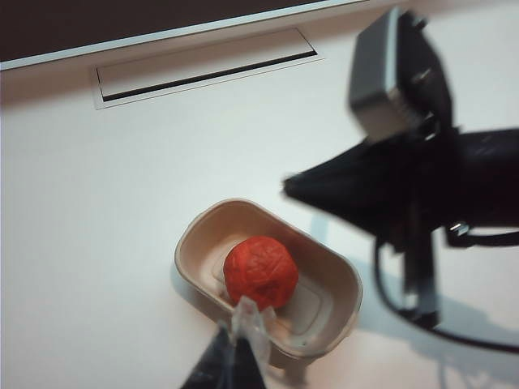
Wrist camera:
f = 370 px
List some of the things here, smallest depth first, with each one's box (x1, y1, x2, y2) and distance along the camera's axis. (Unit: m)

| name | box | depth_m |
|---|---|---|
| red ball | [224, 236, 298, 310] | 0.340 |
| beige cardboard tray | [175, 199, 362, 359] | 0.388 |

